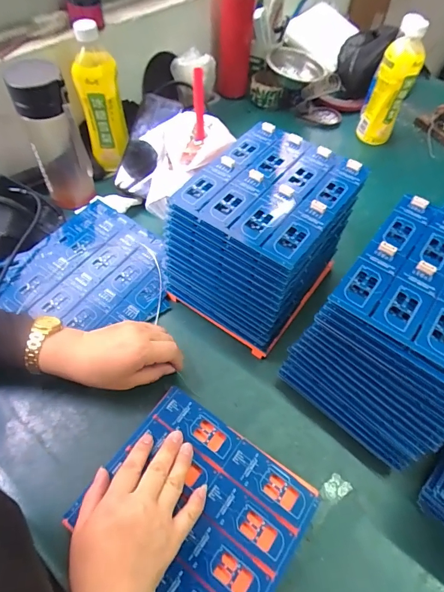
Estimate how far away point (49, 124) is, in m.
0.51
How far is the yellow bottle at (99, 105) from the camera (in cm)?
59.6
